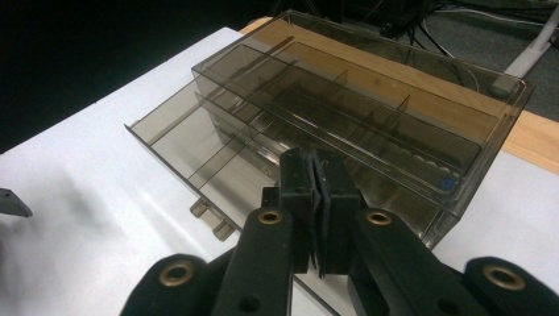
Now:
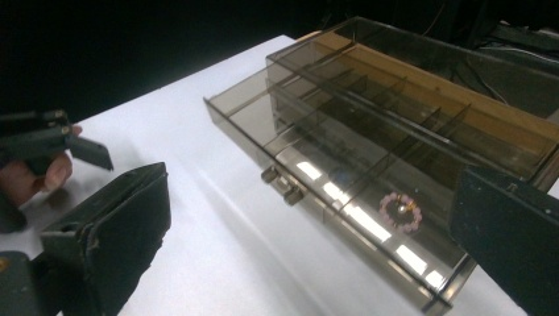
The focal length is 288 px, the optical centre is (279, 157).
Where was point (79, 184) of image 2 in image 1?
[8, 227]
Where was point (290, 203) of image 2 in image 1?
[221, 239]
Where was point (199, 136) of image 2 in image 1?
[140, 154]
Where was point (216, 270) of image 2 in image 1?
hidden
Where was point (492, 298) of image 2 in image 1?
hidden
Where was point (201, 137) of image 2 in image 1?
[142, 155]
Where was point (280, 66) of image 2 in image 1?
[206, 78]
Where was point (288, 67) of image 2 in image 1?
[213, 80]
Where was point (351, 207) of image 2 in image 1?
hidden
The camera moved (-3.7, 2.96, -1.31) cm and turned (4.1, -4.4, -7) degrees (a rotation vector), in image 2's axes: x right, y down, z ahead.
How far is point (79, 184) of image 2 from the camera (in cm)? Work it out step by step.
Match in image 1: (8, 227)
Lens distortion: small
With the camera's turn undone = (8, 227) rotated by (-4.1, 4.4, 7) degrees = (36, 213)
Parallax in x = 36 - 79 = -43 px
Pixels from centre = 36 - 279 = -243 px
Depth = (focal length · move right - pixels from centre · move ahead) / parallax = (288 · (-3.7) - (-243) · (-1.31)) / (-43) = (-1065.6 - 318.33) / (-43) = -1383.93 / (-43) = 32.2 cm
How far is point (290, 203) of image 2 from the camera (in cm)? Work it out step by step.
Match in image 1: (221, 239)
Lens distortion: small
With the camera's turn undone = (221, 239) rotated by (-4.1, 4.4, 7) degrees = (232, 254)
Parallax in x = 232 - 290 = -58 px
Pixels from centre = 232 - 279 = -47 px
Depth = (focal length · move right - pixels from centre · move ahead) / parallax = (288 · (-3.7) - (-47) · (-1.31)) / (-58) = (-1065.6 - 61.57) / (-58) = -1127.17 / (-58) = 19.4 cm
